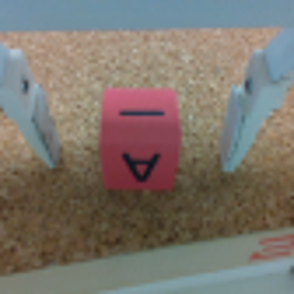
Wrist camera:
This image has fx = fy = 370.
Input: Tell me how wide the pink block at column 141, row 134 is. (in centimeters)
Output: 3.2 centimeters
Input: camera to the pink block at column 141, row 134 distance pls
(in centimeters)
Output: 15.1 centimeters
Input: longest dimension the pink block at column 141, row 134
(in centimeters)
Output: 4.5 centimeters
